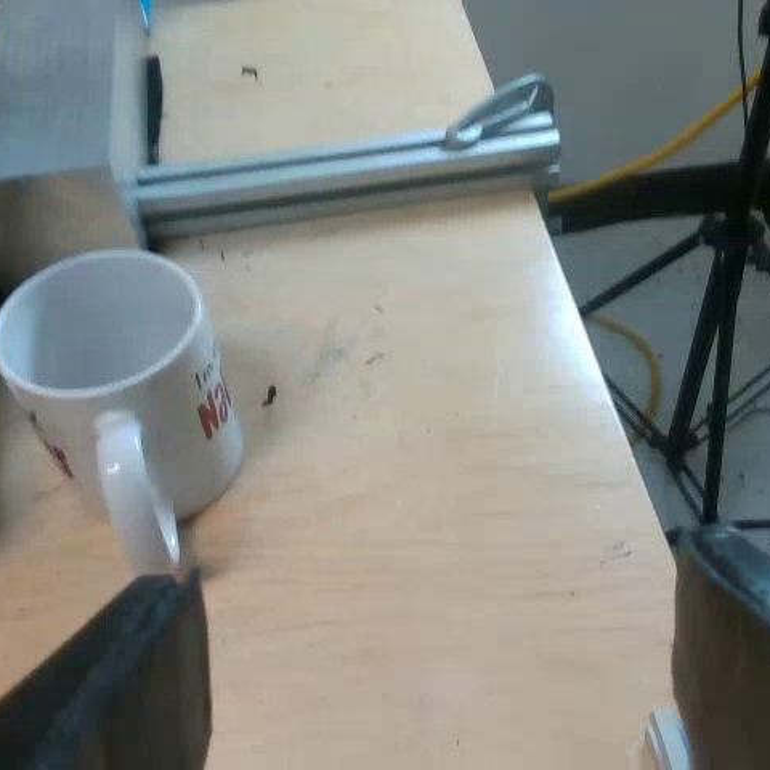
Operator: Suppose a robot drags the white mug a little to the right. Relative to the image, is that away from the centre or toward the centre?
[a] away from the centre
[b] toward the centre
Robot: [b]
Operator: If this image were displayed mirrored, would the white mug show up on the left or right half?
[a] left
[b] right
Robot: [b]
